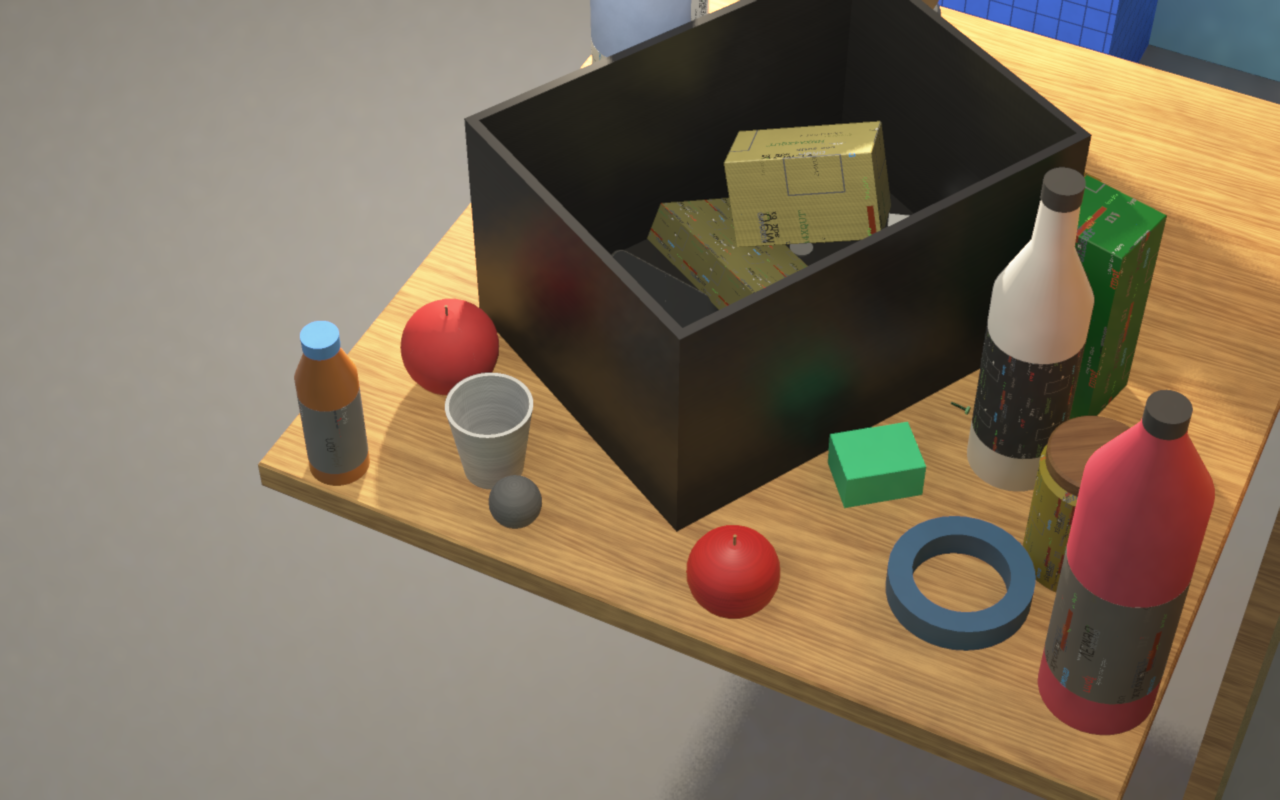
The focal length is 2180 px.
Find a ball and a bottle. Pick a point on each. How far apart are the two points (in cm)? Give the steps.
Ball: pixel (515, 502), depth ≈ 171.3 cm
Bottle: pixel (1126, 572), depth ≈ 147.0 cm
Offset in the image plane ≈ 42.7 cm
Depth offset = 171.3 − 147.0 = 24.3 cm
Distance = √(offset in the image plane² + depth offset²) = √(42.7² + 24.3²) = 49.1 cm
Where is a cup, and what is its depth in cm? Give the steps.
Location: (490, 426)
Edge pixels: (479, 374), (510, 474)
Size in pixels = √((510 − 479)² + (474 − 374)²) = 105 px
Real size ≈ 8.5 cm
Depth = focal length × real size ÷ size in pixels = 2180 × 8.5 ÷ 105 = 176.5 cm
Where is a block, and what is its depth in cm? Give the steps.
Location: (876, 464)
Edge pixels: (831, 472), (922, 457)
Size in pixels = √((922 − 831)² + (472 − 457)²) = 92 px
Real size ≈ 7.4 cm
Depth = focal length × real size ÷ size in pixels = 2180 × 7.4 ÷ 92 = 175.3 cm
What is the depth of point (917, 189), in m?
1.967
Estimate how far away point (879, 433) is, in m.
1.763
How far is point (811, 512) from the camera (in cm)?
175.4
